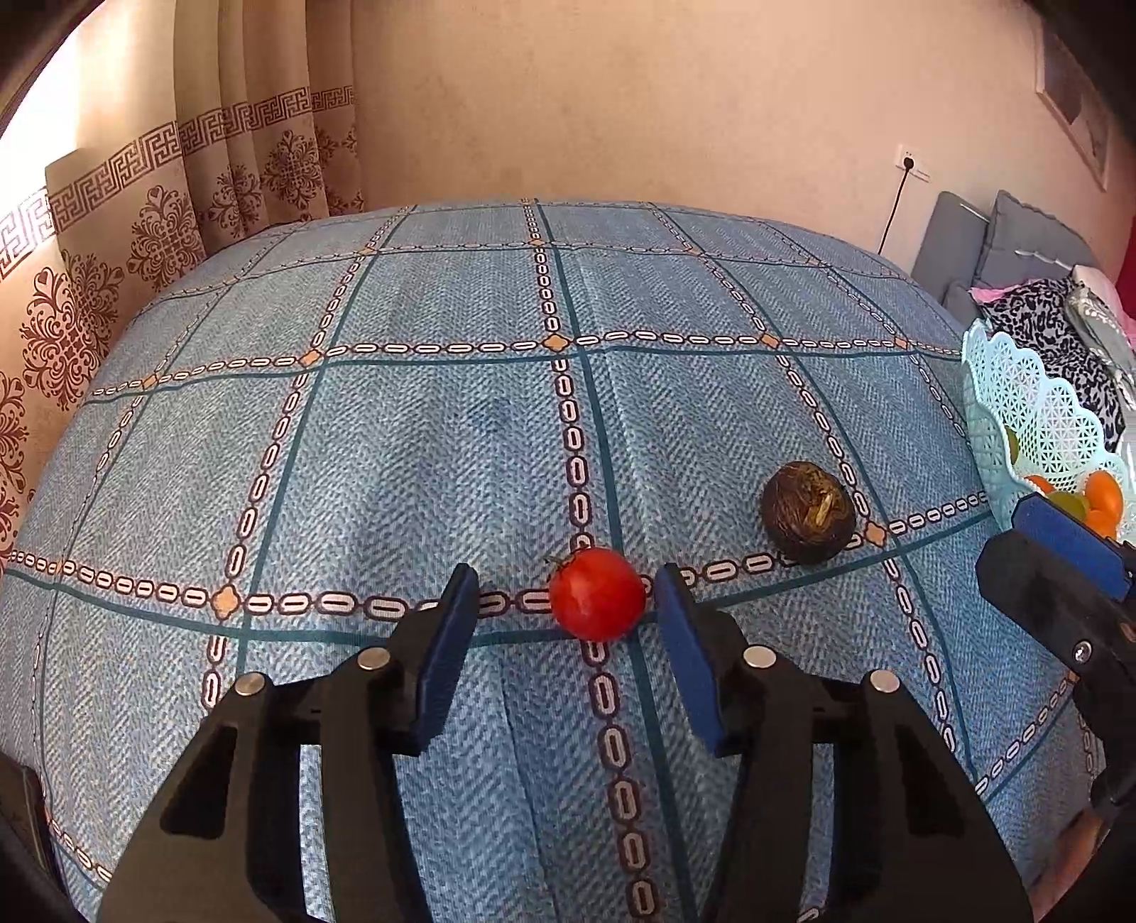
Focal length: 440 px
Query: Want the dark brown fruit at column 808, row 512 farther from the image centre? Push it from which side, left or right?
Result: left
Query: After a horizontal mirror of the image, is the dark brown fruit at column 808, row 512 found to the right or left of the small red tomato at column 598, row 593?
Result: left
